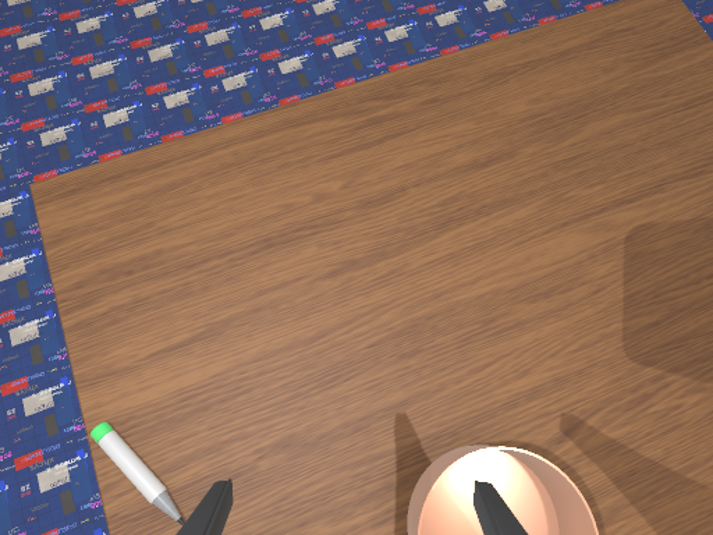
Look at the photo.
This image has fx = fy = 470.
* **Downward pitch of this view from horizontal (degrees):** 72
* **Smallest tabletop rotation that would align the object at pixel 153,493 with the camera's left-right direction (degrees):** 43
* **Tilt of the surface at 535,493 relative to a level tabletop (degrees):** 0
